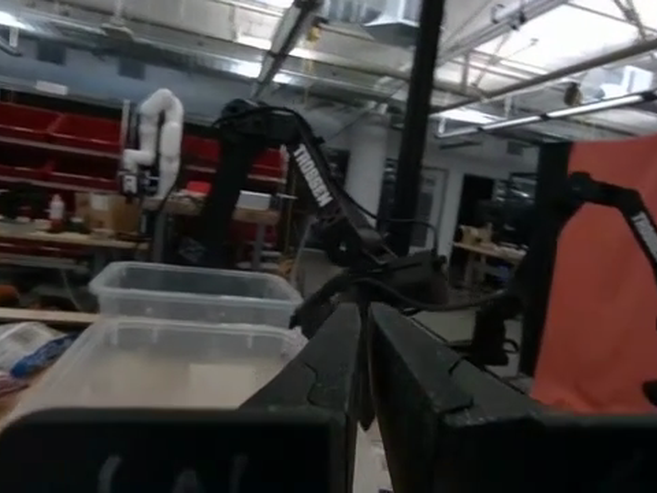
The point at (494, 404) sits 59 mm from the camera.
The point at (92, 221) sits 2912 mm from the camera.
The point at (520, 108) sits 4898 mm from the camera.
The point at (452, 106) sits 4858 mm from the camera.
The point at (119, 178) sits 2750 mm from the camera.
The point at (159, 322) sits 422 mm from the camera.
